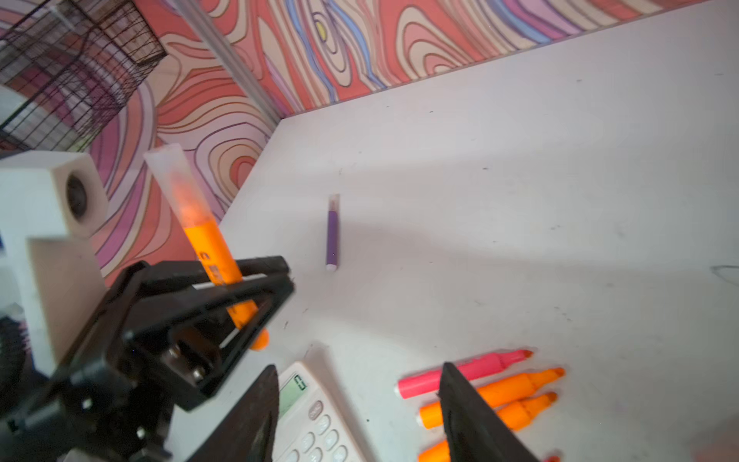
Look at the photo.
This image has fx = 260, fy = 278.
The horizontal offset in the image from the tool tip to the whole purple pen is 30mm to the left.
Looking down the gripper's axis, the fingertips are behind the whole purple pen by 280mm.
